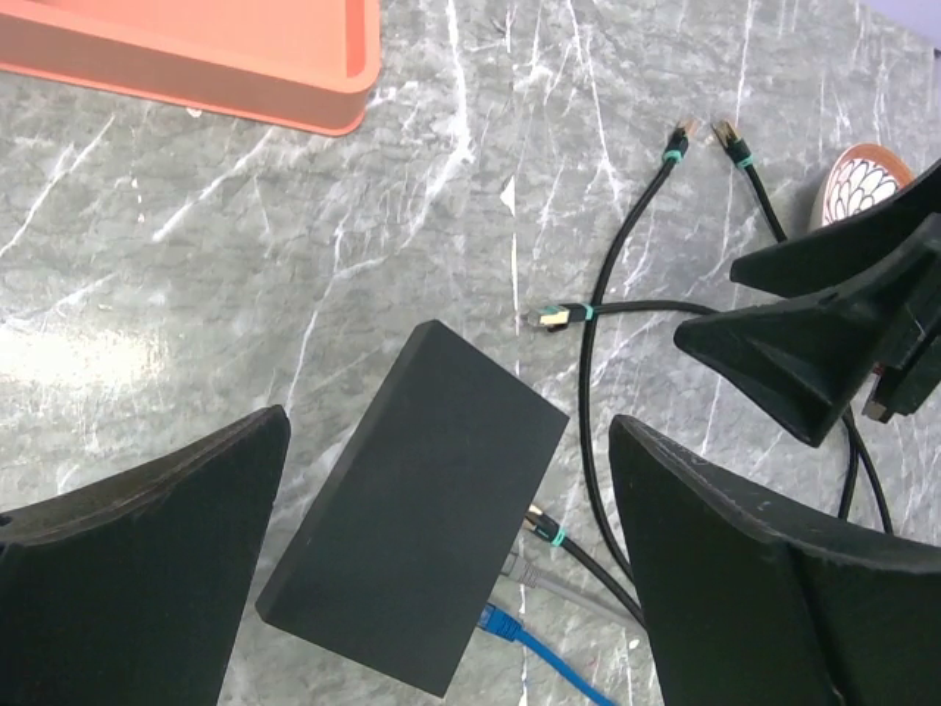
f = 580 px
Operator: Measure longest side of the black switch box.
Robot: 6.2 inches.
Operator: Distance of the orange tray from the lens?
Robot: 11.1 inches.
